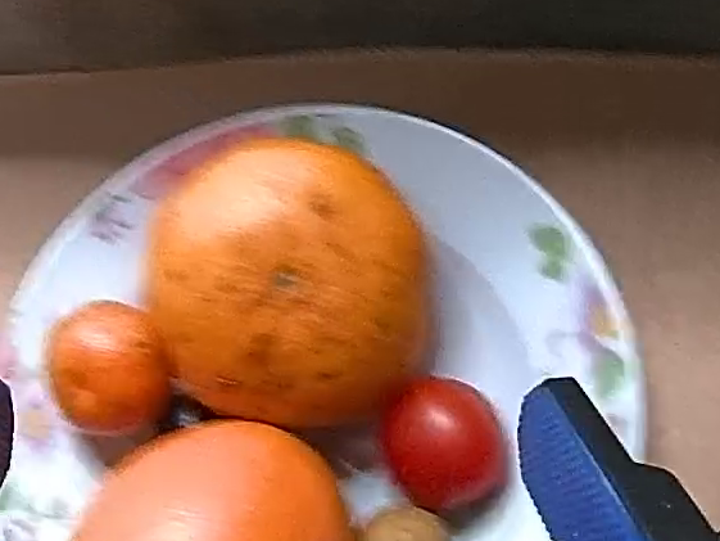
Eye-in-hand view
Input: If something struck the small mandarin at 108,368 on its right as seen in the photo, would the small mandarin at 108,368 move toward the middle or the edge of the frame?
Output: the edge
Input: Should the operator aim the camera further left or right to push the small mandarin at 108,368 out of the frame sooner?
Output: right
Input: If this photo were rotated 90 degrees counterclockwise, would the floral plate at 564,291 end up nearer the bottom or top?
Output: top
Input: Laying a cloth over one half of the frame, left or right, which half leaves the part of the floral plate at 564,291 covered?
Output: right
